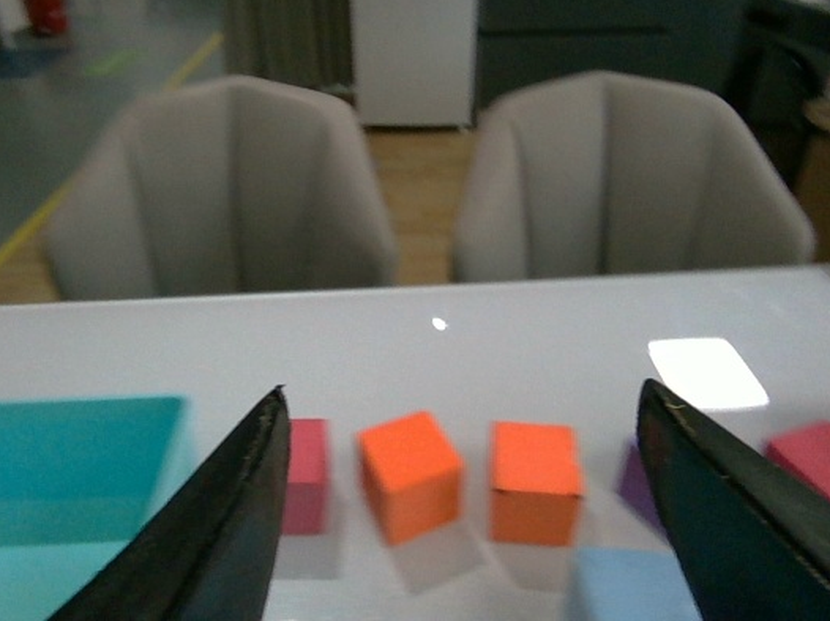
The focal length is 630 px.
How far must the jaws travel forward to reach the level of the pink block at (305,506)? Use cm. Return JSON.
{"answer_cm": 21.4}
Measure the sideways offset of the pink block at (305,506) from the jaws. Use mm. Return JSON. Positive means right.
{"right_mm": -66}
